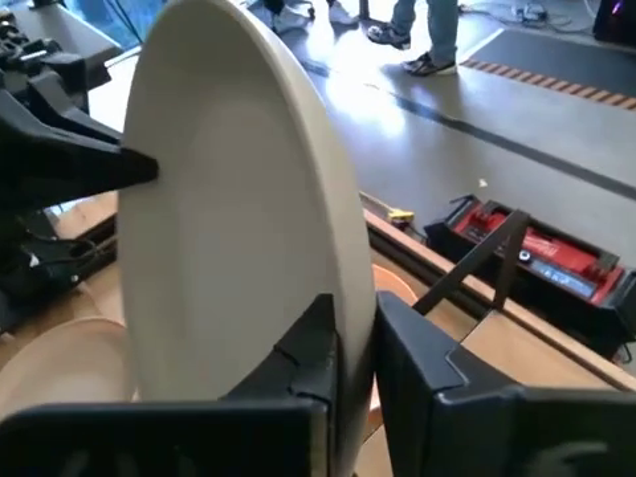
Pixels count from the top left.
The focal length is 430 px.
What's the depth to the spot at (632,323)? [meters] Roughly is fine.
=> 0.93 meters
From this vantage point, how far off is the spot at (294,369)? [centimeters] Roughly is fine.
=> 7 centimeters
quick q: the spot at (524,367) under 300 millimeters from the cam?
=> no
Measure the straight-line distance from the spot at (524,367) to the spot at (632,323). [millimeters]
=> 753 millimeters
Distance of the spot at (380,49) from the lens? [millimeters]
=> 2952 millimeters
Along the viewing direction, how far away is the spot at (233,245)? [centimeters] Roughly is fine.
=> 19 centimeters
